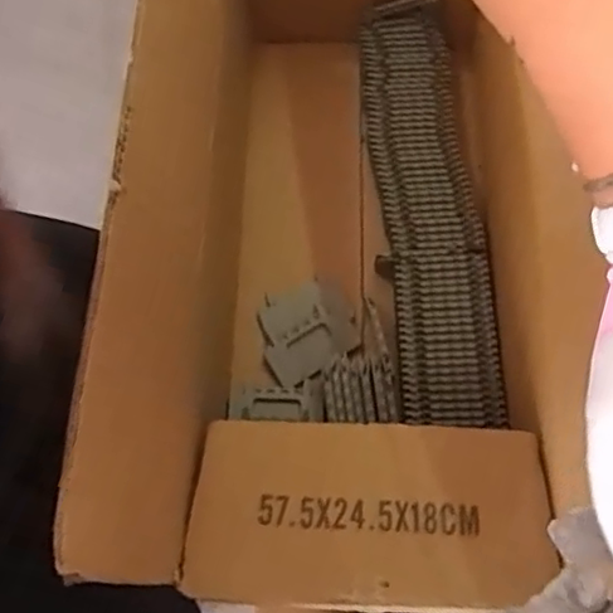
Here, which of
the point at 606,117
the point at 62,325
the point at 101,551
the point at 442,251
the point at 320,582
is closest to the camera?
the point at 606,117

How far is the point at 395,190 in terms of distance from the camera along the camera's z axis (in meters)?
0.723

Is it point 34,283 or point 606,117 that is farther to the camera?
point 34,283

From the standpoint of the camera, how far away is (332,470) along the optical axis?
0.526 metres

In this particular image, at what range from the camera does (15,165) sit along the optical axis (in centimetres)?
72.2

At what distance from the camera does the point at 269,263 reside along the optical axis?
77.7cm

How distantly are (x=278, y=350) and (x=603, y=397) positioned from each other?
0.469 meters

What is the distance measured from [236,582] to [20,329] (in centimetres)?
38.9

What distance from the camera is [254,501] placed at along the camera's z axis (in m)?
0.514

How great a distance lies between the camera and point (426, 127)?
737 mm

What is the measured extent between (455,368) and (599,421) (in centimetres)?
41.9

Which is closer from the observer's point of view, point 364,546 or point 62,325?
point 364,546

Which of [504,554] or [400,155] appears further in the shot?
[400,155]

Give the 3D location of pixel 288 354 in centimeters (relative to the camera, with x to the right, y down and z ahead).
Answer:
(-1.6, 4.3, 70.4)

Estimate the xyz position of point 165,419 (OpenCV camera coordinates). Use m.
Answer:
(-0.094, 0.075, 0.516)

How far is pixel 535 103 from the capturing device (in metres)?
0.553

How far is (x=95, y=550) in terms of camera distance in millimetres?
412

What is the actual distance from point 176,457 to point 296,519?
0.297 ft

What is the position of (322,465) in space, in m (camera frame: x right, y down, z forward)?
(0.012, 0.108, 0.528)

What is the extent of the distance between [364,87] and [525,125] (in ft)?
0.828

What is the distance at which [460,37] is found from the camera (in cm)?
80.4

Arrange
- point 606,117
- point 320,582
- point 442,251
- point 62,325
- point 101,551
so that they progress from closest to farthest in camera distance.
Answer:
point 606,117, point 101,551, point 320,582, point 442,251, point 62,325

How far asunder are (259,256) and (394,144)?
177 millimetres
